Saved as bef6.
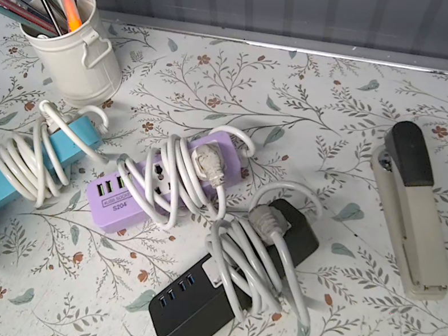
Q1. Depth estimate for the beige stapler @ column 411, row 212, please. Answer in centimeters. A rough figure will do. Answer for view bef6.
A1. about 34 centimetres

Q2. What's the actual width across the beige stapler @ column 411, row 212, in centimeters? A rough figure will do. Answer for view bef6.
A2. about 5 centimetres

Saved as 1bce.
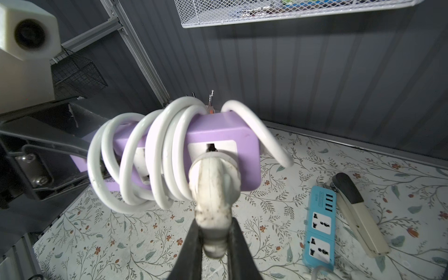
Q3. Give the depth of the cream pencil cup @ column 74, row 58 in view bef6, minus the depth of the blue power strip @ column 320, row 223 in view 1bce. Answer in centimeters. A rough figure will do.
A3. 12 centimetres

